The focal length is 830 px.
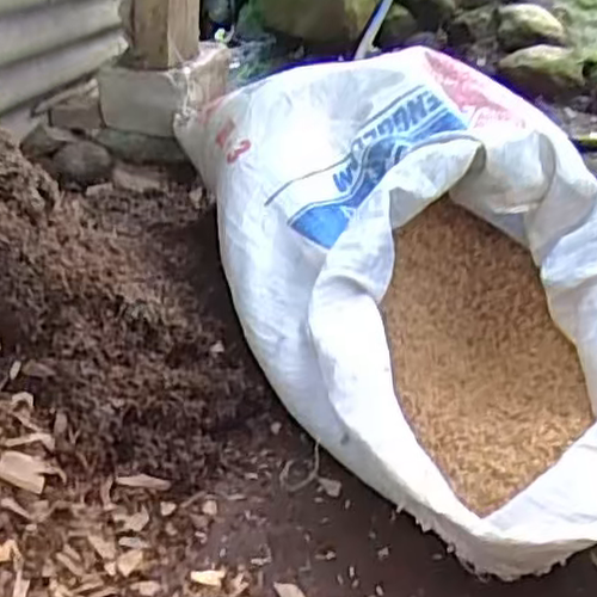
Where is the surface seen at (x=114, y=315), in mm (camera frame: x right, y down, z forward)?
(-172, 16, 772)

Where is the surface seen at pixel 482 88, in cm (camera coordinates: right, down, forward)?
(23.3, -26.5, 105.9)

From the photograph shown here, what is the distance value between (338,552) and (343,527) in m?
0.030

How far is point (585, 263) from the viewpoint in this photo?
82.1cm

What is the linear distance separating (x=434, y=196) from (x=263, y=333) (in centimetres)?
21.4

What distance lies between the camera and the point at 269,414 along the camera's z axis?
2.732 ft

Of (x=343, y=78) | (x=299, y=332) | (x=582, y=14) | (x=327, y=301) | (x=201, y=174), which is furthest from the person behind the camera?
(x=582, y=14)

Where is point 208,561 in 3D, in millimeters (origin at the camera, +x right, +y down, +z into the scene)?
(-73, 212, 665)

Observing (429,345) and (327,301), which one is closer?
(327,301)

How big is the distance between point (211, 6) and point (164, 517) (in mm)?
2064

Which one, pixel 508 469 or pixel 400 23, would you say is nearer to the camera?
pixel 508 469

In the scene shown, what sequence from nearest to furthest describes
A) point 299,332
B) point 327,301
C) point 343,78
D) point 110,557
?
point 110,557 → point 327,301 → point 299,332 → point 343,78

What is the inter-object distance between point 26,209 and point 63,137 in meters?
0.528

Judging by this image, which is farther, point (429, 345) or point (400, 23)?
point (400, 23)

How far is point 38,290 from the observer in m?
0.682

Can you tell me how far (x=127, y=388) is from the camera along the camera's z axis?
73.8 cm

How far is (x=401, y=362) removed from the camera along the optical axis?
84.7cm

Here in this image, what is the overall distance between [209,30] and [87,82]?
48.22 inches

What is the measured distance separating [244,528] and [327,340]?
0.176m

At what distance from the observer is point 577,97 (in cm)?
195.5

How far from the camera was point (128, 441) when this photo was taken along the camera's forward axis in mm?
716

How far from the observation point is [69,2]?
1.226 m

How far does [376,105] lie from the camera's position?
969 mm
